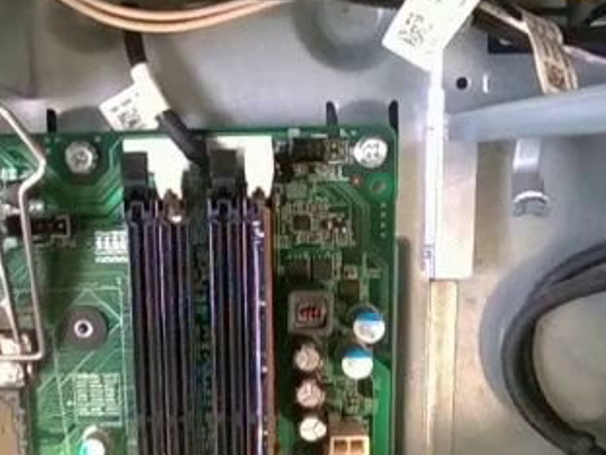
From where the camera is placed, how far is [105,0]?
18.0cm

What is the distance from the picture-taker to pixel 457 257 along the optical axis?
206 mm

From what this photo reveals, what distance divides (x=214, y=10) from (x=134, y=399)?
100 millimetres

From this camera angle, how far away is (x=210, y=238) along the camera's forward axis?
0.614 ft

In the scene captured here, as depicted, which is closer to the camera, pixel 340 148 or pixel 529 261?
pixel 340 148

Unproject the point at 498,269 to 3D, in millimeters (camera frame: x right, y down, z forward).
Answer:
(53, 12, 218)

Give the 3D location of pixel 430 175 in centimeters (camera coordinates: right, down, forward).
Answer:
(3.3, -1.3, 20.7)

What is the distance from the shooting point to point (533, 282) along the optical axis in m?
0.22

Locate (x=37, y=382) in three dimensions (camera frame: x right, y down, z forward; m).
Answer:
(-0.069, 0.040, 0.192)

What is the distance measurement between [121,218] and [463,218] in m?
0.09

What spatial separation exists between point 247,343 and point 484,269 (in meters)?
0.07

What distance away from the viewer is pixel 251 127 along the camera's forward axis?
196 millimetres

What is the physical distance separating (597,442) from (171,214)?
0.14 metres

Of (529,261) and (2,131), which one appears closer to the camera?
(2,131)

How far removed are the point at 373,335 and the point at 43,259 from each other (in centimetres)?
8.6

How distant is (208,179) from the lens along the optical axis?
188 millimetres

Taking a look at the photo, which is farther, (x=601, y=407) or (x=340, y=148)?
(x=601, y=407)

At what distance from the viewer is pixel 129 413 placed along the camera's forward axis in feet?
0.64

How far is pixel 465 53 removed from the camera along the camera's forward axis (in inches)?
7.89

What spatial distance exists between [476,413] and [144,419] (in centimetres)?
9.5

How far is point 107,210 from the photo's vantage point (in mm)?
191
